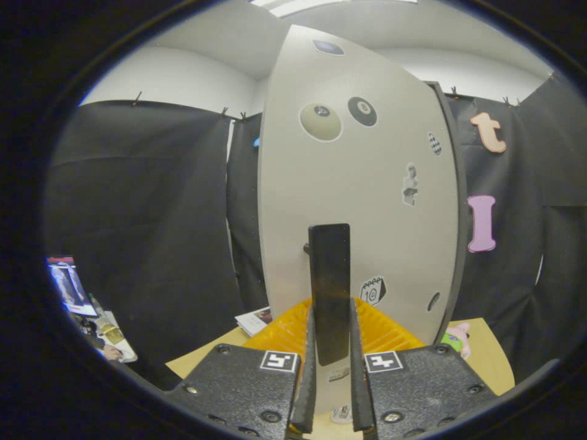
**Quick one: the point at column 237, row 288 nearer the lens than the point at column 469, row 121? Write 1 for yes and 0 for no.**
0

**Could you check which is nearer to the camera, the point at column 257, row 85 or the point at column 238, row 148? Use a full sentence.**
For the point at column 257, row 85 versus the point at column 238, row 148, closer to the camera is the point at column 238, row 148.

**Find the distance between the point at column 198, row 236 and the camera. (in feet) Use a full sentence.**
The point at column 198, row 236 appears at a camera distance of 3.6 feet.

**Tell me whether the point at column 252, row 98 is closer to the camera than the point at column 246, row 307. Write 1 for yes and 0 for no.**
0

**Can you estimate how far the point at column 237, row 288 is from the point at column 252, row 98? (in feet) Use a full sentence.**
The 3D distance between the point at column 252, row 98 and the point at column 237, row 288 comes to 6.4 feet.

